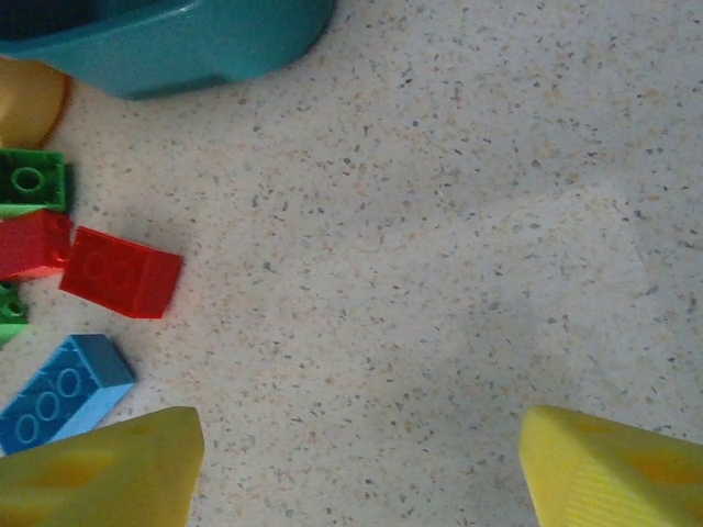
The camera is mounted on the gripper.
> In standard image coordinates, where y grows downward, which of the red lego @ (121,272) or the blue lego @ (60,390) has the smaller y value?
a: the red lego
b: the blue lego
a
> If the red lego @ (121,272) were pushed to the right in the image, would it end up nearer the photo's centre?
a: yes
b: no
a
